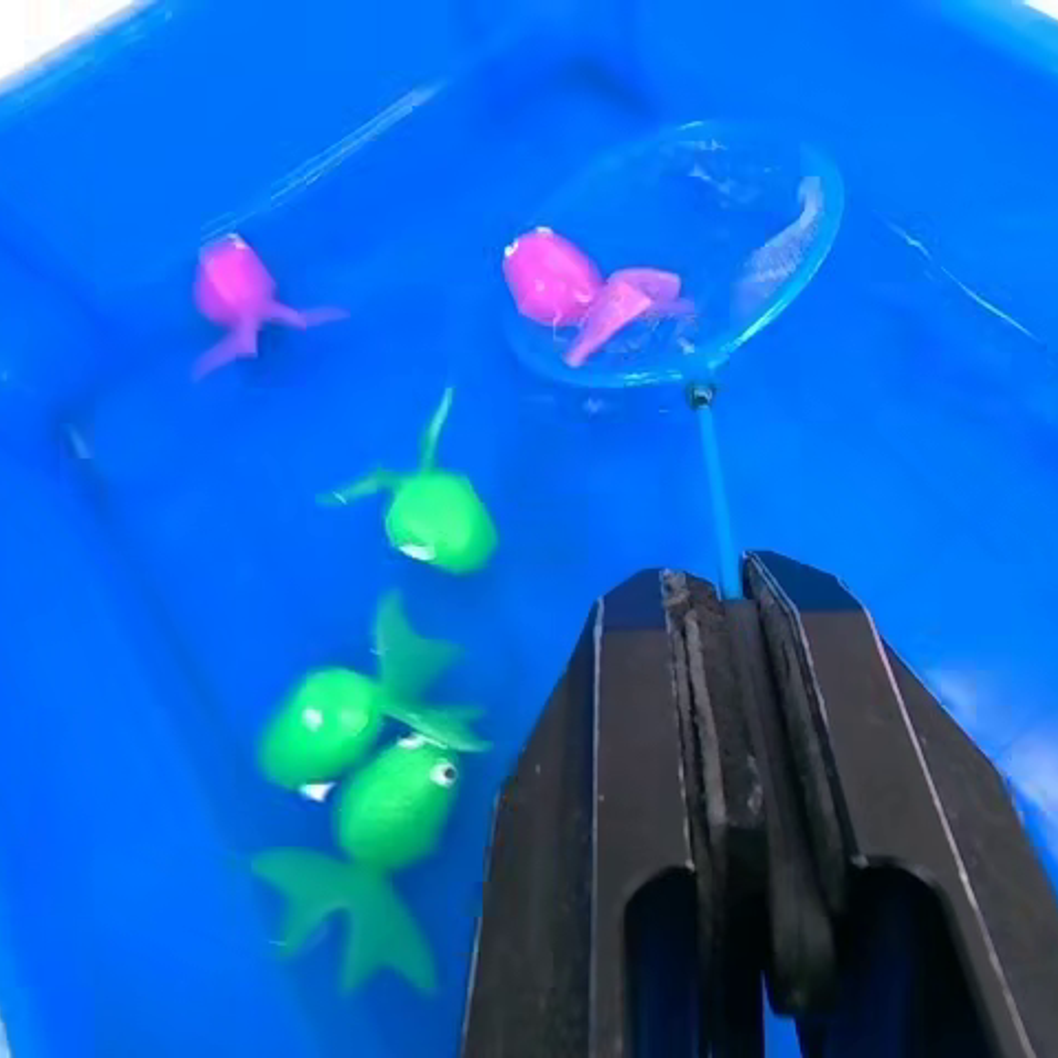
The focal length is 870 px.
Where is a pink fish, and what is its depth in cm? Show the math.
Location: (234, 287)
Endpoints: (223, 240), (261, 326)
Apparent size = √((261 - 223)² + (326 - 240)²) = 94 px
Real size ≈ 2.2 cm
Depth = focal length × real size / apparent size = 870 × 2.2 / 94 = 20.4 cm
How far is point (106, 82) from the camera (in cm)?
18.6
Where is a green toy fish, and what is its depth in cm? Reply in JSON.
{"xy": [397, 799], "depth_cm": 13.8}
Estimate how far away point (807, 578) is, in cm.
8.1
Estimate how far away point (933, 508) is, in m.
0.157
